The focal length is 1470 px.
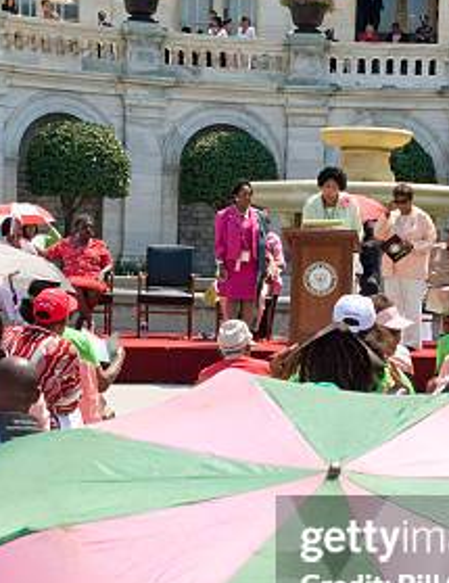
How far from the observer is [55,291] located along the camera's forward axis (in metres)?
8.05

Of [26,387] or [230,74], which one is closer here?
[26,387]

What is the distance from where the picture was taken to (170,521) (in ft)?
10.8

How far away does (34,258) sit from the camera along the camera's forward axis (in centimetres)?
1284

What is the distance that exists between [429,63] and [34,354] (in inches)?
987

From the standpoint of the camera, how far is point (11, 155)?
98.2 ft

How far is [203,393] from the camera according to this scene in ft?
14.2

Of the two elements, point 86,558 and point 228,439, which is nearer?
point 86,558

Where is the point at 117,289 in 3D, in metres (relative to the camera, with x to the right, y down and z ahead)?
(-1.65, -0.03, 23.04)

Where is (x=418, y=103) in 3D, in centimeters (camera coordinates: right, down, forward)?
(412, -398, 3123)

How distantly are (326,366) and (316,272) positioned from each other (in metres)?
7.86

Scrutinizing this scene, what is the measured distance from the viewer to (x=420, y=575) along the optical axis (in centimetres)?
309

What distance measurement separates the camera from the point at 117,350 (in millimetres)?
10315

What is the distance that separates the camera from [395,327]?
30.5 ft

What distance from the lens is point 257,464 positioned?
3.58 metres

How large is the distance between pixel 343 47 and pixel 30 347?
2477cm

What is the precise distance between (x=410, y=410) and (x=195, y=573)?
3.61 feet

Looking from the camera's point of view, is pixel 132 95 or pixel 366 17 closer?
pixel 132 95

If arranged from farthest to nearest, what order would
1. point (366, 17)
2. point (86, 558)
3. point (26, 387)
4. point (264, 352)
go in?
point (366, 17), point (264, 352), point (26, 387), point (86, 558)

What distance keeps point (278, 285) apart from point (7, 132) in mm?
13955

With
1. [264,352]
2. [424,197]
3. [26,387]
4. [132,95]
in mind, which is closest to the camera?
[26,387]

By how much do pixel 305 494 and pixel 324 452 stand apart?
29cm

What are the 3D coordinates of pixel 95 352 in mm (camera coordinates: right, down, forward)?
(-788, 371, 9043)
